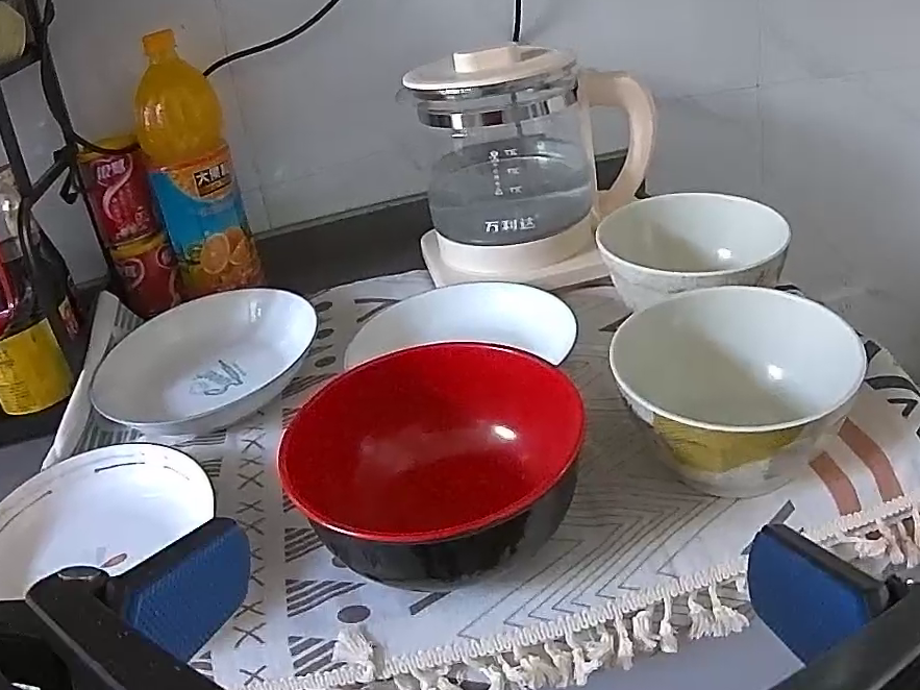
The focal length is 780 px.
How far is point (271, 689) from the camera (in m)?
0.38
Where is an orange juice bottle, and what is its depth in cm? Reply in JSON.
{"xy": [181, 124], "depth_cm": 65.1}
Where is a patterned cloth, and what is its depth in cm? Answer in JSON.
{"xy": [644, 566], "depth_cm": 42.3}
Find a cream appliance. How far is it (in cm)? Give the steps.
Position in the image: (517, 204)
Edge pixels: (433, 166), (647, 166)
Size in the image = 647 − 433 = 214 px
Physical size ≈ 19.5 cm
Depth = focal length × physical size / size in the image = 780 × 19.5 / 214 = 71.1 cm
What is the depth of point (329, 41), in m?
0.73
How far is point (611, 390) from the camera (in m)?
0.56
